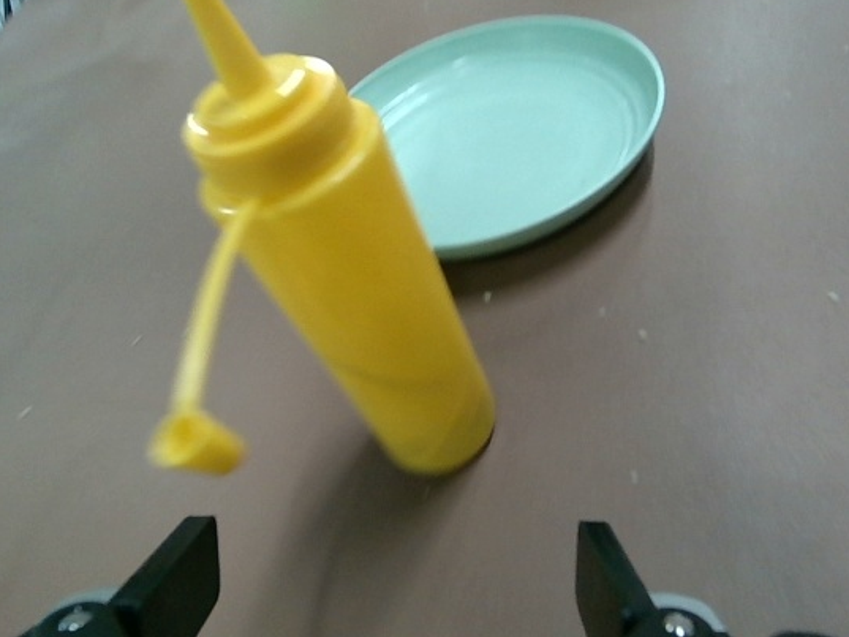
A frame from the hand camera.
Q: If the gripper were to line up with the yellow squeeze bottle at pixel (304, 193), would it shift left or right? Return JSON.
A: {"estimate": "left"}
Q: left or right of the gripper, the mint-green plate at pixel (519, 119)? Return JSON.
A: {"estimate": "right"}
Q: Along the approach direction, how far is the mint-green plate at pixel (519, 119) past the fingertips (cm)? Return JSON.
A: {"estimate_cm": 20.5}
